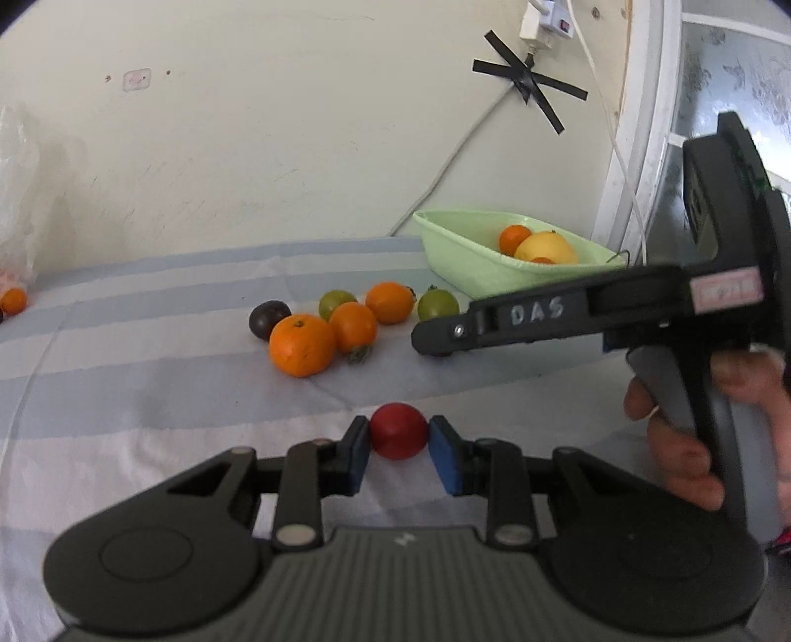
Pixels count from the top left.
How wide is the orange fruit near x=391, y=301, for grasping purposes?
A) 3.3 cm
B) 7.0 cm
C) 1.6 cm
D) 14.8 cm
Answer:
A)
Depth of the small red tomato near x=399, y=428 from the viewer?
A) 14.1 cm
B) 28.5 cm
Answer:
A)
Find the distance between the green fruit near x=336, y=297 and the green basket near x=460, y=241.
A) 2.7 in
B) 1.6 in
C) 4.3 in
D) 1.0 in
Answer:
C)
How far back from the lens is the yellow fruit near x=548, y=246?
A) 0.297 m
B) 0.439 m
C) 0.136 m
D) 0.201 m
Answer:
A)
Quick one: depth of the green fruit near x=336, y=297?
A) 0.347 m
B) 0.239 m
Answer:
B)
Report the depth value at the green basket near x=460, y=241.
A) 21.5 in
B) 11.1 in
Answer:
B)
